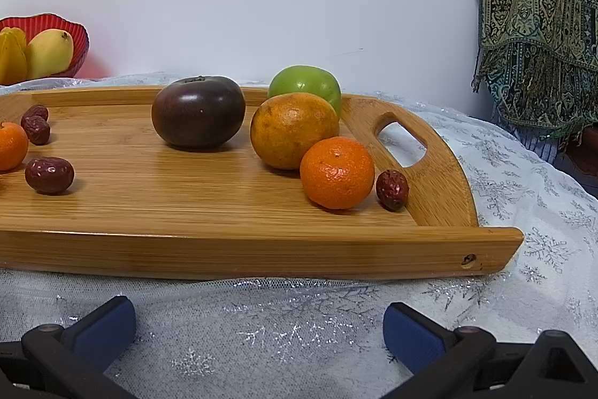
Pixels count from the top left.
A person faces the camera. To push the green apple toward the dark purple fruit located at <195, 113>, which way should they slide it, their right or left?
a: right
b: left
a
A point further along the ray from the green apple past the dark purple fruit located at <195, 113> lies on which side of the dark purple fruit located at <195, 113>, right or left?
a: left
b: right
a
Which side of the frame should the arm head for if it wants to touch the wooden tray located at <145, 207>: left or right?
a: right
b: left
b
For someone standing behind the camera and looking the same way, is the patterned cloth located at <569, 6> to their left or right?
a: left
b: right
b
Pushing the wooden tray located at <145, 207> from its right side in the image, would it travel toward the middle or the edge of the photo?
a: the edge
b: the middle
a
